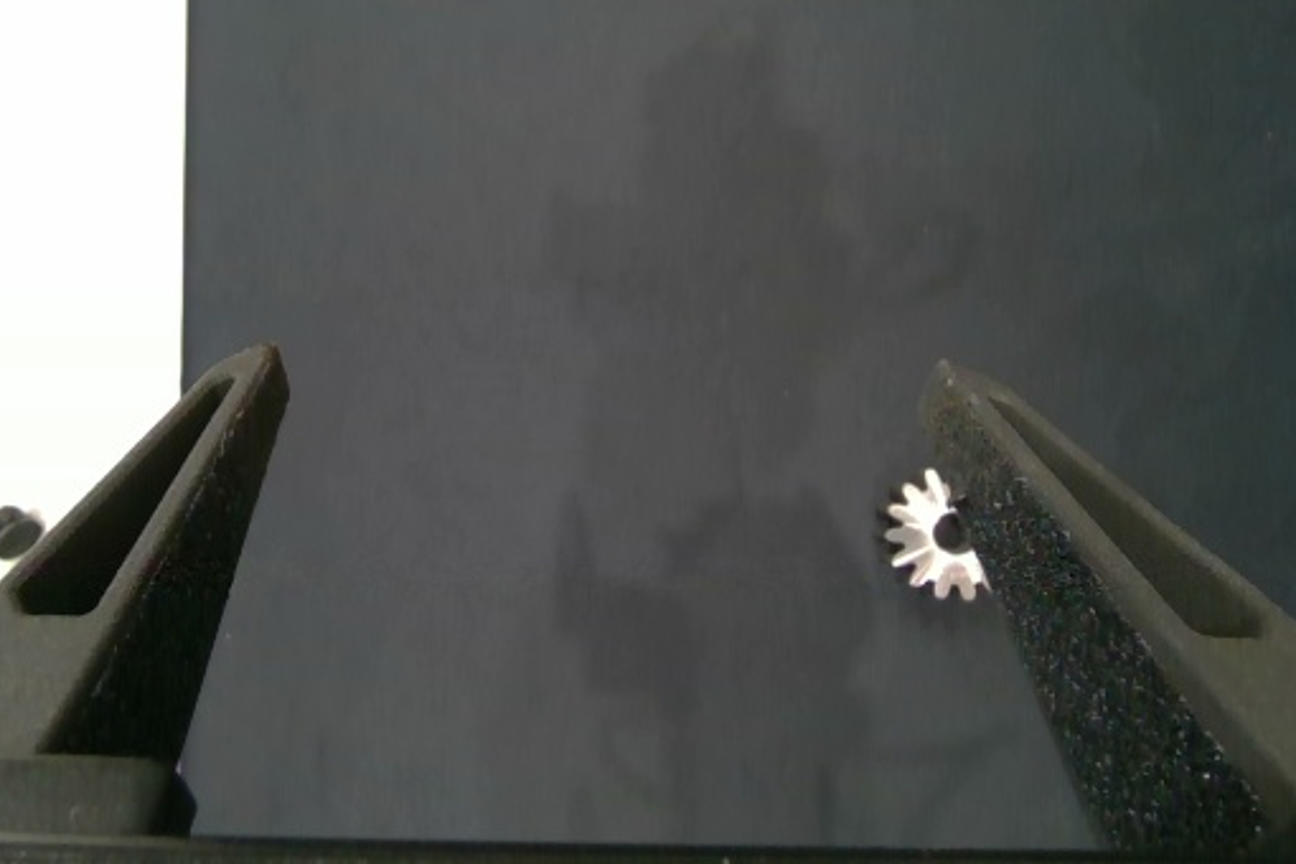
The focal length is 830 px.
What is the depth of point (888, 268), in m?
0.36
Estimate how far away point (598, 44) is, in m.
0.40
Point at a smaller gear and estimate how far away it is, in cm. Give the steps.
Pixel: (928, 532)
Edge pixels: (904, 487), (949, 592)
Size in the image = √((949 - 904)² + (592 - 487)²) = 114 px
True size ≈ 4.3 cm
Depth = focal length × true size / size in the image = 830 × 4.3 / 114 = 31.3 cm
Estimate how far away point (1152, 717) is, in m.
0.08
